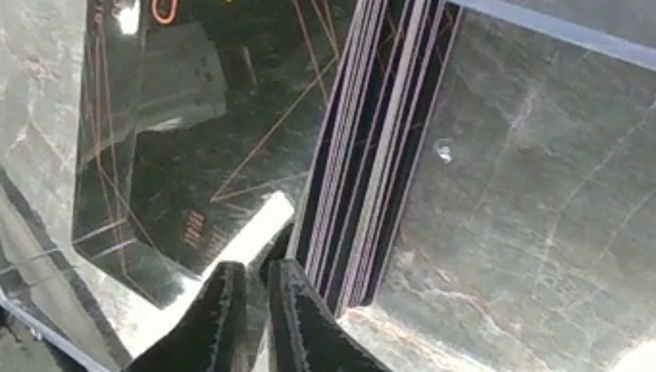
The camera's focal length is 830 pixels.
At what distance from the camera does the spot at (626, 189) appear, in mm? 156 millimeters
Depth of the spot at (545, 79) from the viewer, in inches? 6.2 inches
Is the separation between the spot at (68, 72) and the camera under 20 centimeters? no
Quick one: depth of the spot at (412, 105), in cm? 16.5 centimeters
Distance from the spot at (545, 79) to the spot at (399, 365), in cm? 7.7 centimeters
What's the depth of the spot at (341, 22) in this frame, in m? 0.139 meters
